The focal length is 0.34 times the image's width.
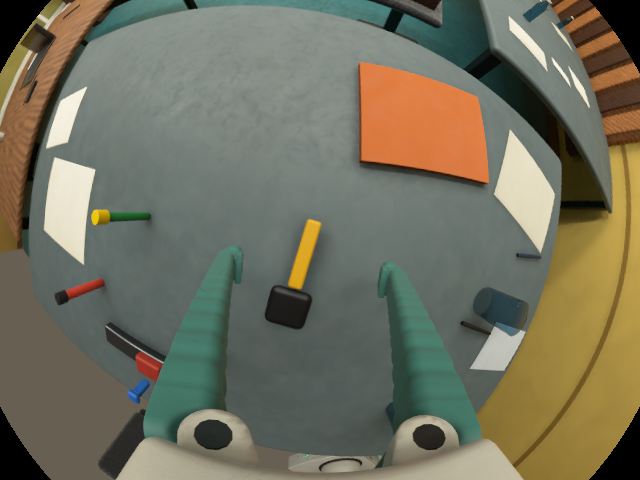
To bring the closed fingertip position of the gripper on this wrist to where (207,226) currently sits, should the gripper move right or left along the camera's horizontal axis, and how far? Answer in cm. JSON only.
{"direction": "left", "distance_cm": 19.1}

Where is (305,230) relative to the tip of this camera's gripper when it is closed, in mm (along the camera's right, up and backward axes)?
(-10, 57, -36)

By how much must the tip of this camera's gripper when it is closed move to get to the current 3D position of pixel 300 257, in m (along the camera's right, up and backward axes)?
(-0.018, 0.015, -0.039)

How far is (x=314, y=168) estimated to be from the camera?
1.175ft

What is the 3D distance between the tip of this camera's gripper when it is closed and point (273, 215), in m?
0.124

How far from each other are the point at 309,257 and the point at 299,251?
0.060ft

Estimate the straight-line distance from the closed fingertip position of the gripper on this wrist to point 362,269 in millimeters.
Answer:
120

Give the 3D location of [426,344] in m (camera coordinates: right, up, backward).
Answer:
(0.054, -0.053, -0.092)

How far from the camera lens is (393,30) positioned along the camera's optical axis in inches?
33.73

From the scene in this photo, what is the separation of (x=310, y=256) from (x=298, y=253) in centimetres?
1.9

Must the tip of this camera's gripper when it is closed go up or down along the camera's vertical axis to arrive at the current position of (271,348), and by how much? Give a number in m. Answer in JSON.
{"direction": "down", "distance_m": 0.173}

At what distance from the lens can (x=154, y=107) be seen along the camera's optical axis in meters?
0.320

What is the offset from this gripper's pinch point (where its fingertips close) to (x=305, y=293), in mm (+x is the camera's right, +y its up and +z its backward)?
(-13, -53, -76)

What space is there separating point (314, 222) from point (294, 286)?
0.107 meters

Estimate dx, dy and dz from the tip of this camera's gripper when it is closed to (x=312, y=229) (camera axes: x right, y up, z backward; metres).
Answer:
(0.001, 0.058, -0.035)

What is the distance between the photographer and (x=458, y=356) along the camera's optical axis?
0.421 meters

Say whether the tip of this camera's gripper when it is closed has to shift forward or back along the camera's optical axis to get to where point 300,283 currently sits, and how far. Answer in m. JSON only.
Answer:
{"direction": "forward", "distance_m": 0.043}

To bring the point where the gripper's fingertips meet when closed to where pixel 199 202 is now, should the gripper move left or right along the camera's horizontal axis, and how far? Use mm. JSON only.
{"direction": "left", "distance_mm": 208}

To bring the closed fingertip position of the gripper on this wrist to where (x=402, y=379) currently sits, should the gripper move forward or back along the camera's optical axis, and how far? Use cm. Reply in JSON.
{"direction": "back", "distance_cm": 22.0}

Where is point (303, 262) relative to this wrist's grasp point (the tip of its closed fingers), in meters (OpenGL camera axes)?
(-0.014, 0.007, -0.040)
